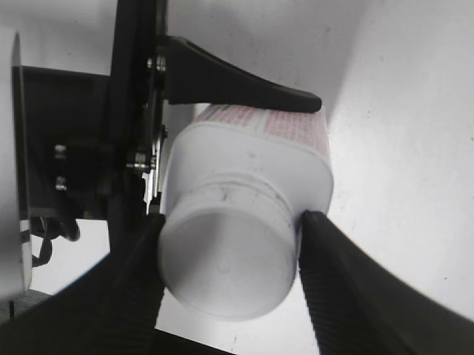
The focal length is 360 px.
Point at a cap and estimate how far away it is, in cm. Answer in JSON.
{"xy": [226, 259], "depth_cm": 9.5}
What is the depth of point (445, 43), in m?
0.17
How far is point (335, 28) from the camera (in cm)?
18.0
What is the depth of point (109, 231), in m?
0.16
